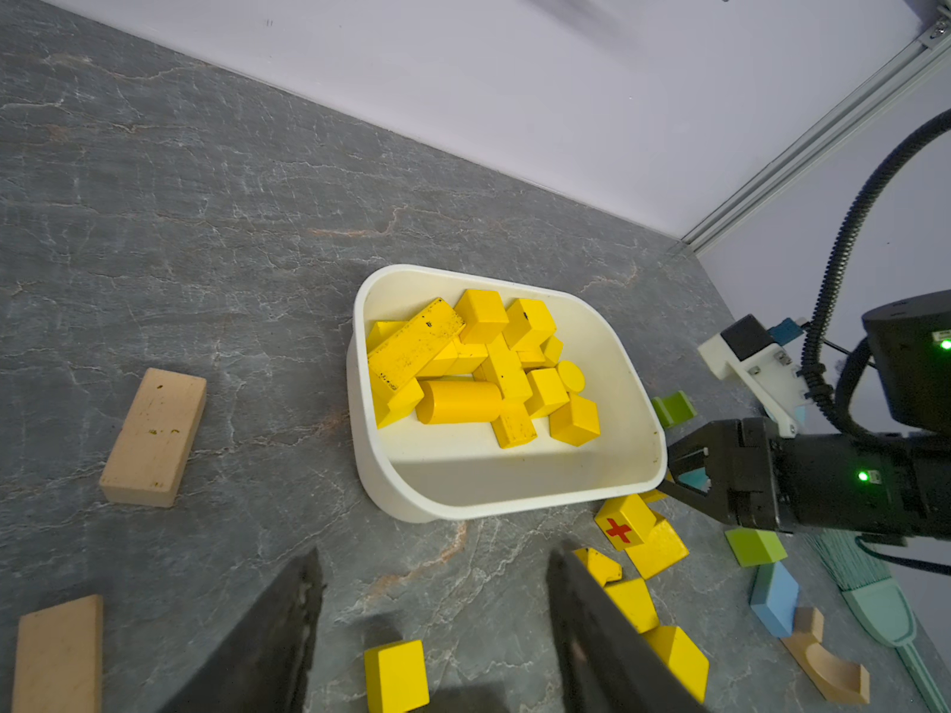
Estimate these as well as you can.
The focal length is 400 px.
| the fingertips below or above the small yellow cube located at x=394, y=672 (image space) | above |
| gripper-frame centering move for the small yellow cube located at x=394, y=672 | 1.5 cm to the left / 13.3 cm down |
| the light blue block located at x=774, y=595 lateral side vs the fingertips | right |
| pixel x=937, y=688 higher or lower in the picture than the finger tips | lower |
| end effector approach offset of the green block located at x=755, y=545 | 19.1 cm |
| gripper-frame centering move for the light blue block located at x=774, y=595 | 31.1 cm to the right / 25.5 cm down |
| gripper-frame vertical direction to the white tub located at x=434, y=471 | down |
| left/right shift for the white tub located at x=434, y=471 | 0.7 cm to the right |
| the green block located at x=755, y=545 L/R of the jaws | right |
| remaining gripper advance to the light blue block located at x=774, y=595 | 16.3 cm |
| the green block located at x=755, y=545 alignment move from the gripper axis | 30.4 cm to the right / 22.9 cm down |
